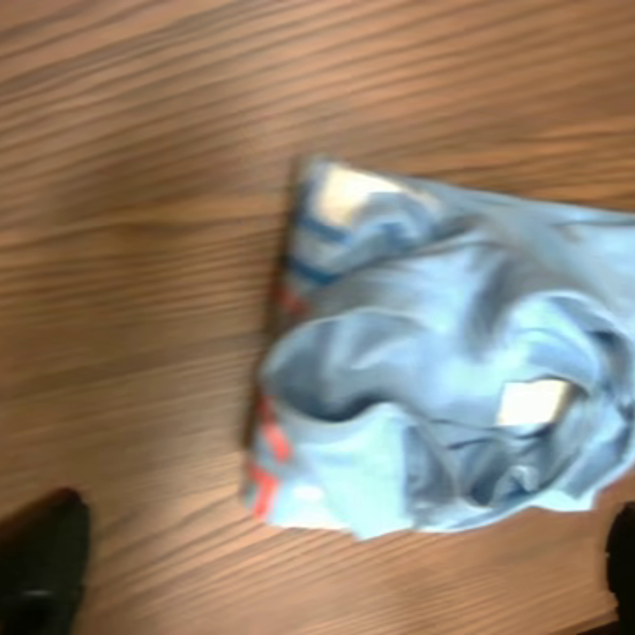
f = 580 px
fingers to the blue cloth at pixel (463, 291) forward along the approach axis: 17 cm.
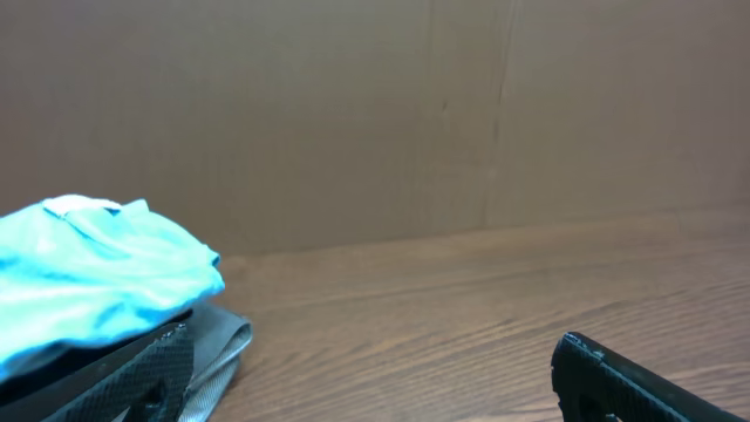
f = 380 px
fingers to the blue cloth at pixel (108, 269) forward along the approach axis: 15 cm.
